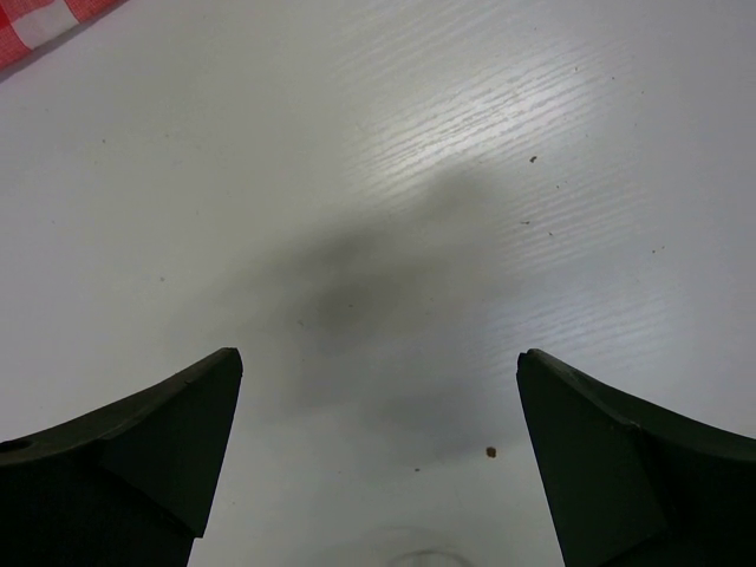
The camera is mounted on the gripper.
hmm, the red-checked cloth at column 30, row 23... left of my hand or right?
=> The side of the gripper that the red-checked cloth at column 30, row 23 is on is the left.
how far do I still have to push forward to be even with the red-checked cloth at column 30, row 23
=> Along where the gripper points, the separation between its tips and the red-checked cloth at column 30, row 23 is 15.3 centimetres.
